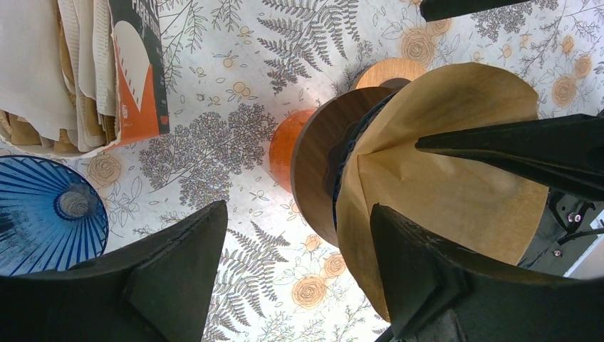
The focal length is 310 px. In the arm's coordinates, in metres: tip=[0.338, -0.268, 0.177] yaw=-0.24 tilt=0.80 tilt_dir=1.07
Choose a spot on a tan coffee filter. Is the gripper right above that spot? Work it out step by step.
Tan coffee filter: at (469, 201)
Spot straight below the gripper: (259, 175)
Offset right in the image ≈ 0.080 m
Offset up in the image ≈ 0.006 m, after correcting for the viewing angle (in raw pixels, the point is below the landing spot)
Image right, in the arm's axes = (cos(yaw), sin(yaw)) = (cos(-0.24), sin(-0.24)) = (0.971, -0.238)
Image up, in the arm's axes = (-sin(yaw), cos(yaw)) = (0.238, 0.971)
Move = offset right * image right + offset up * image up = 0.080 * (0.971, -0.238) + 0.006 * (0.238, 0.971) = (0.079, -0.013) m
New position = tip + move = (0.338, -0.268) + (0.079, -0.013) = (0.417, -0.281) m
Length of the move = sqrt(0.079^2 + (-0.013)^2) = 0.080 m
Lined up (within 0.02 m)? 0.080 >= 0.02, so no
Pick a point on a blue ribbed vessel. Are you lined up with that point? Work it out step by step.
Blue ribbed vessel: at (53, 215)
Spot straight below the gripper: (259, 175)
Offset right in the image ≈ -0.178 m
Offset up in the image ≈ -0.028 m
Image right, in the arm's axes = (cos(yaw), sin(yaw)) = (cos(-0.24), sin(-0.24)) = (0.971, -0.238)
Image up, in the arm's axes = (-sin(yaw), cos(yaw)) = (0.238, 0.971)
Move = offset right * image right + offset up * image up = -0.178 * (0.971, -0.238) + (-0.028) * (0.238, 0.971) = (-0.180, 0.015) m
New position = tip + move = (0.338, -0.268) + (-0.180, 0.015) = (0.158, -0.253) m
Length of the move = sqrt((-0.180)^2 + 0.015^2) = 0.181 m
Lined up (within 0.02 m)? 0.181 >= 0.02, so no
